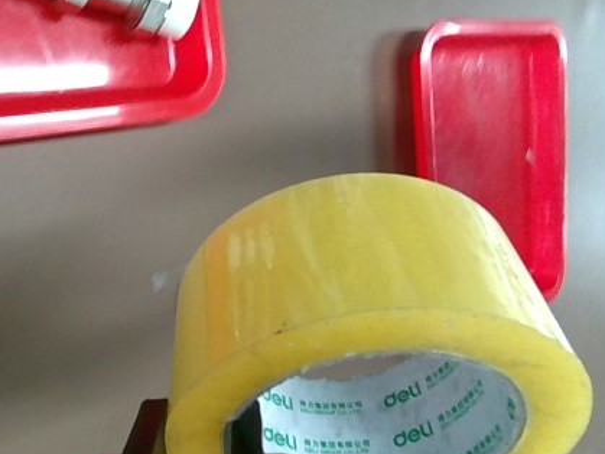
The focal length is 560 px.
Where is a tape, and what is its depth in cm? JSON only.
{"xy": [364, 304], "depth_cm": 12.0}
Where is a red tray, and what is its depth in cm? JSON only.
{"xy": [7, 65], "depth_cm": 33.9}
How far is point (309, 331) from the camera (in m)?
0.121
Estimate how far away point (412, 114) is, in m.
0.565
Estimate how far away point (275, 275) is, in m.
0.135
